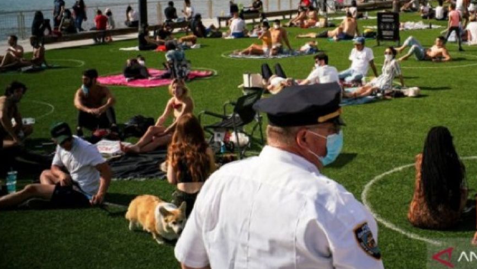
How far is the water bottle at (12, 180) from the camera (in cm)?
923.4
